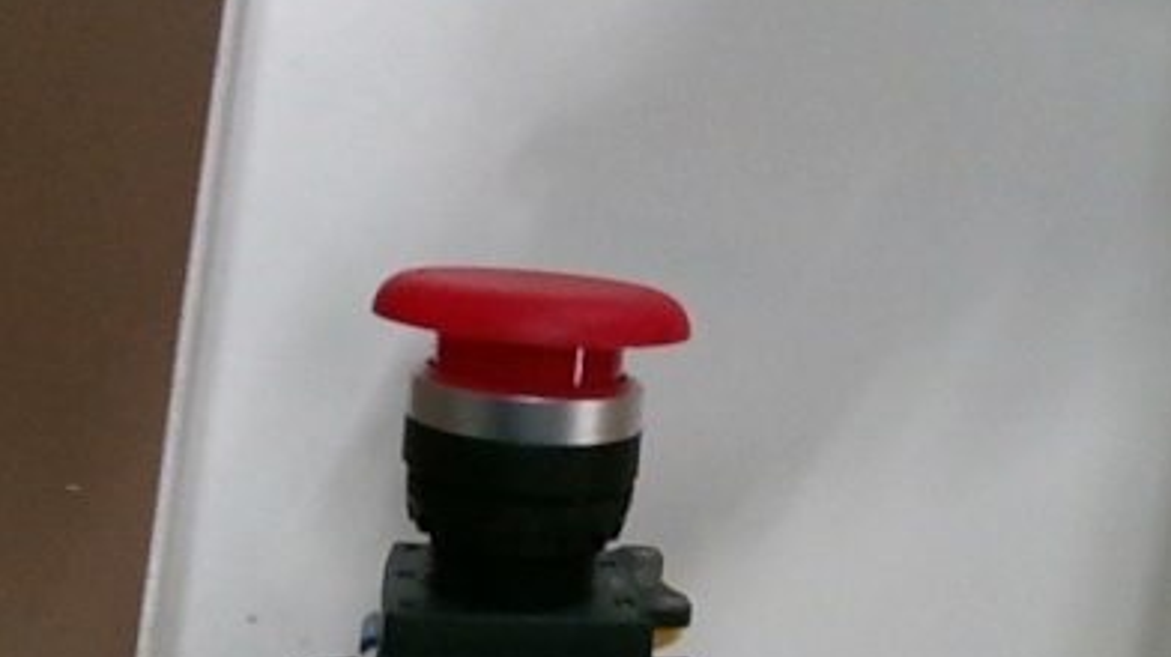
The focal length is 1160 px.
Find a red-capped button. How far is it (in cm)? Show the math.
Pixel: (518, 329)
Edge pixels: (406, 323), (677, 343)
Size in pixels = sqrt((677 - 406)^2 + (343 - 323)^2) = 272 px
True size ≈ 3.2 cm
Depth = focal length * true size / size in pixels = 1160 * 3.2 / 272 = 13.6 cm
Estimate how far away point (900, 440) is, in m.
0.207
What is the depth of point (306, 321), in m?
0.188
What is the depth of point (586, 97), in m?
0.192
